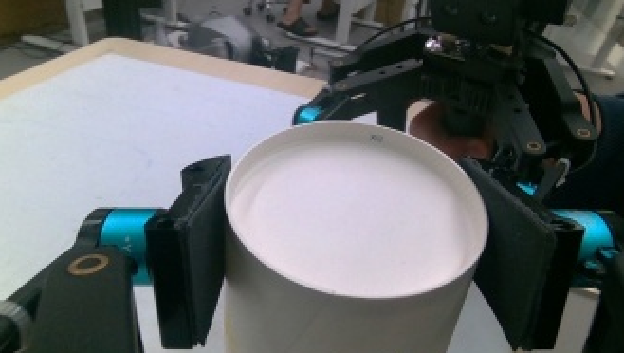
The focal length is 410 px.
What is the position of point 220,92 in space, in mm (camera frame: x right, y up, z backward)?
(-114, 105, -516)

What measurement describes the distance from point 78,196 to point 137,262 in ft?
0.94

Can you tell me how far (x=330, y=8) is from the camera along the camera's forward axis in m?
3.12

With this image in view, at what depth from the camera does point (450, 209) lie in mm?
91

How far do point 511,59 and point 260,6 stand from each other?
3.29m

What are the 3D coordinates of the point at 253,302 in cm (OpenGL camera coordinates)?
(-1.1, -2.4, -7.9)

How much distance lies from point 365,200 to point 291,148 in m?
0.02

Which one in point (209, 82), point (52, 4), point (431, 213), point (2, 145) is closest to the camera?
point (431, 213)

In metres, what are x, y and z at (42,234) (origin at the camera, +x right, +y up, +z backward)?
(-0.189, -0.041, -0.284)

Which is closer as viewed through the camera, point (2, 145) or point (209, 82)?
point (2, 145)

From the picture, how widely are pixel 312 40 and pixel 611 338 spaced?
9.017 ft

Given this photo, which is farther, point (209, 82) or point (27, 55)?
point (27, 55)

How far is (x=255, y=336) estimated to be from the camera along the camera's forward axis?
82 millimetres

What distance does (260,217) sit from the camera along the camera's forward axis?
8.5 centimetres

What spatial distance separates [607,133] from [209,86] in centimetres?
42.4

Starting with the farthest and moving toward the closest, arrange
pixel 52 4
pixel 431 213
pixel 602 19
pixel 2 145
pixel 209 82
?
pixel 602 19 > pixel 52 4 > pixel 209 82 > pixel 2 145 > pixel 431 213

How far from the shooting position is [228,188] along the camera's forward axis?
0.09m

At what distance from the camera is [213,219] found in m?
0.08

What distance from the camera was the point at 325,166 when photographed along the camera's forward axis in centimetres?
10.0

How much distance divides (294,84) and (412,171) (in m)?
0.50

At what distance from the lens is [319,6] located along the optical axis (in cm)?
312.8

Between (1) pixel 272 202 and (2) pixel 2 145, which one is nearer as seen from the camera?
(1) pixel 272 202

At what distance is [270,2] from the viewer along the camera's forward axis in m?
3.20
